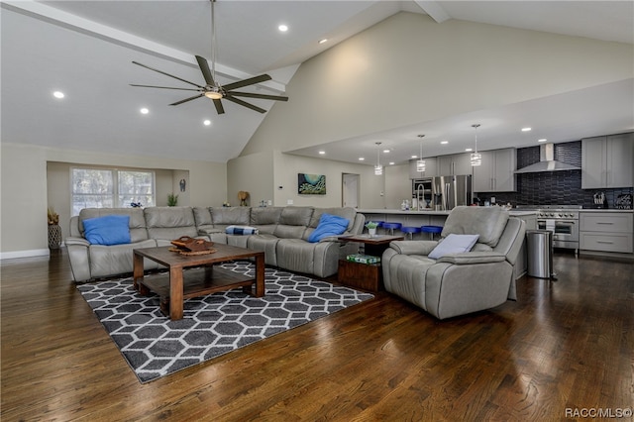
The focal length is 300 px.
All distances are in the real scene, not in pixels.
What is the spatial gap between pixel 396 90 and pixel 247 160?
4.52 m

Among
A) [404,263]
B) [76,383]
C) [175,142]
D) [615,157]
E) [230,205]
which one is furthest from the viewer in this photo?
[230,205]

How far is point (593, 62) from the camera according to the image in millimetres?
3254

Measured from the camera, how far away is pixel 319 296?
340cm

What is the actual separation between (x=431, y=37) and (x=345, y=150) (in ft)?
9.83

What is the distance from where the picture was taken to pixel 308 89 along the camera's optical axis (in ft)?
21.5

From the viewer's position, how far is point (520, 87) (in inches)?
146

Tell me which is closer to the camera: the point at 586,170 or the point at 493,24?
the point at 493,24

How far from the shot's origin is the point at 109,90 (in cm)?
538

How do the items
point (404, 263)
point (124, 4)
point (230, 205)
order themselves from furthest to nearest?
point (230, 205) > point (124, 4) > point (404, 263)

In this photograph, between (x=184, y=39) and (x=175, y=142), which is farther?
(x=175, y=142)

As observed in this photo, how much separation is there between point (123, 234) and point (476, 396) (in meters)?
4.90

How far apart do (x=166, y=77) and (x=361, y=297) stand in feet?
16.9

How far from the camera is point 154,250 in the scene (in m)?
3.66

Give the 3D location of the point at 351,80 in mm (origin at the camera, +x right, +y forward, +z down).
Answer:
(641, 5703, -2444)

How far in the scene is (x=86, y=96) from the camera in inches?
211

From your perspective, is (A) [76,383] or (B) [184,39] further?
(B) [184,39]

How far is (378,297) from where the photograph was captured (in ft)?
11.0

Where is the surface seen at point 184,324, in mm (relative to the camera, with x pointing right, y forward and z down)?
(-1150, 2643, 986)

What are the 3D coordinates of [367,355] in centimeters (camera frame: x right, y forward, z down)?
(35, 211, 100)

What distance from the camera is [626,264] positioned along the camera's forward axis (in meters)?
5.01

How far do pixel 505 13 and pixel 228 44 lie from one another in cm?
377

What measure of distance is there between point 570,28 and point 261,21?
3.62m
